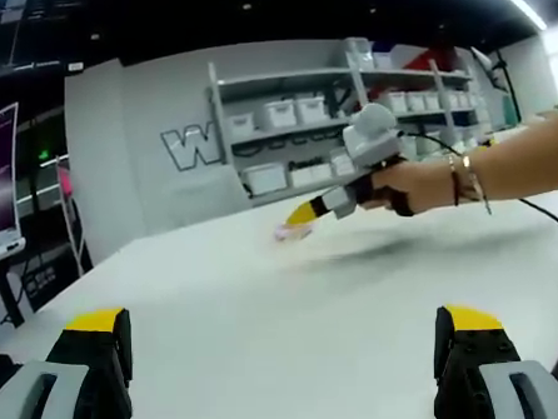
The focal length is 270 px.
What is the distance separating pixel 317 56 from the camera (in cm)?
326.0

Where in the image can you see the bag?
[290,233]

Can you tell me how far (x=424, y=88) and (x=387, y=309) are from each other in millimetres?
4312

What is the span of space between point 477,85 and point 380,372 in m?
5.16

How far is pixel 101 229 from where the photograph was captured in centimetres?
227.1

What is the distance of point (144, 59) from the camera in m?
2.55

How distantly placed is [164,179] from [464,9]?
4896 millimetres

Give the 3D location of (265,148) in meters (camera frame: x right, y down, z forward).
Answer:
(-0.156, -0.722, 3.062)

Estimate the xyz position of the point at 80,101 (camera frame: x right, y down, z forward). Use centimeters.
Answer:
(-219.0, -114.5, 211.6)

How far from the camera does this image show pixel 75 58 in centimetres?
193.5

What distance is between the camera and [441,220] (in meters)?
0.38

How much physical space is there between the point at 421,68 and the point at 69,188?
17.729 ft

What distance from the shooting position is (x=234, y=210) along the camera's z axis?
1518mm

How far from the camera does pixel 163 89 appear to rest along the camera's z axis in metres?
2.65

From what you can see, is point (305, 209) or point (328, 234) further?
point (328, 234)

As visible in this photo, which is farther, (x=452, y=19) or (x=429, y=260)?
(x=452, y=19)

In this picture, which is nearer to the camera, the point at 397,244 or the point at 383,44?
the point at 397,244

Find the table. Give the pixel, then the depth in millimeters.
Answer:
(277,309), 257 millimeters

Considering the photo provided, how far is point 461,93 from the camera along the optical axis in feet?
9.73
